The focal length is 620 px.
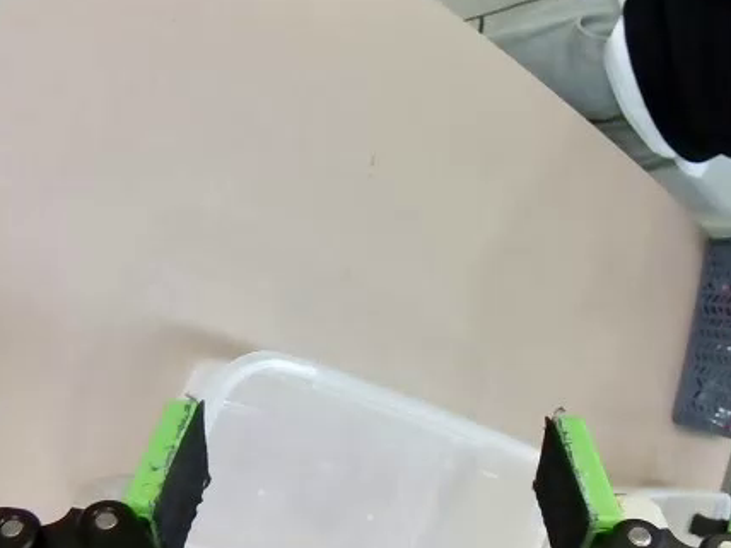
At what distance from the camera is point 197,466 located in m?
0.14

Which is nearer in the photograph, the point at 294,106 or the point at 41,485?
the point at 41,485

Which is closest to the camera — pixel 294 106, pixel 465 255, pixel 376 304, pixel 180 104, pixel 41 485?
pixel 41 485

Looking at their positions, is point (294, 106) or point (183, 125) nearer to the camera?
point (183, 125)

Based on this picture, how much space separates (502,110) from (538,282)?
7.60 inches

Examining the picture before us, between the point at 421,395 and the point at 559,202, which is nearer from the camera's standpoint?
the point at 421,395

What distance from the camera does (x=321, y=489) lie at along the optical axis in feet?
1.66

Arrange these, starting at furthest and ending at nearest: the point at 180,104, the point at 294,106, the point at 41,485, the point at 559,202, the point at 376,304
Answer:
the point at 559,202 > the point at 376,304 > the point at 294,106 > the point at 180,104 > the point at 41,485

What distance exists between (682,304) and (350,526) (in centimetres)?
67.6

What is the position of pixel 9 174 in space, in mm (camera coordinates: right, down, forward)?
(-232, -65, 354)

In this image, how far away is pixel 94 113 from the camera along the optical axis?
0.39 metres

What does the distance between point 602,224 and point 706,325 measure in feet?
1.16

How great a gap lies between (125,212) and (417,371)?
29.9 centimetres

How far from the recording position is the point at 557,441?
0.13 meters

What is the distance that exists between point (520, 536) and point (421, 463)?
0.698 ft

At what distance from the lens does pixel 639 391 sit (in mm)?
829

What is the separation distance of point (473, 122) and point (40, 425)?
0.48 metres

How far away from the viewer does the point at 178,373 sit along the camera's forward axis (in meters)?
0.43

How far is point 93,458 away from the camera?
15.43 inches

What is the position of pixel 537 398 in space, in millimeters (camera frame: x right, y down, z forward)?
(196, 141, 677)

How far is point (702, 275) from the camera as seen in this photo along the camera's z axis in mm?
951

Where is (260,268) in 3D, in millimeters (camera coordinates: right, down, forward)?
(-80, -4, 468)

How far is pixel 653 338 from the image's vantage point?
2.780 ft
